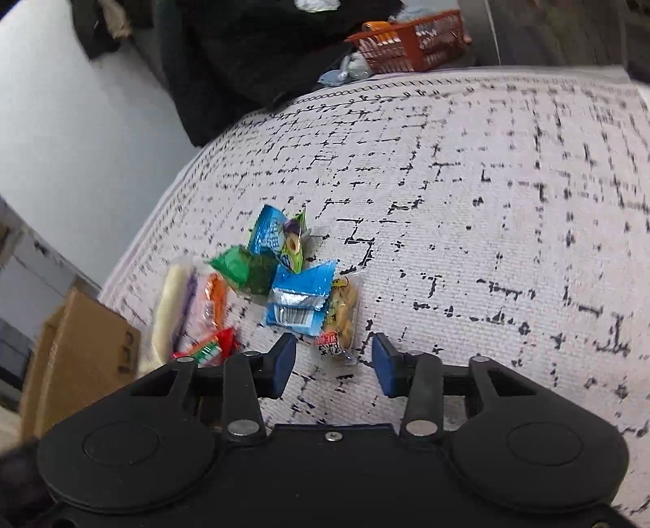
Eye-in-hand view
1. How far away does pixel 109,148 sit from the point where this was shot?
102.4 cm
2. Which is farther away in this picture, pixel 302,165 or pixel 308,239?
pixel 302,165
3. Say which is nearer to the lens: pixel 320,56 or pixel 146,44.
pixel 320,56
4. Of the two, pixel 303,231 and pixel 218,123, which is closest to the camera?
pixel 303,231
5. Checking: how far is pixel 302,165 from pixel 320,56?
29.9 cm
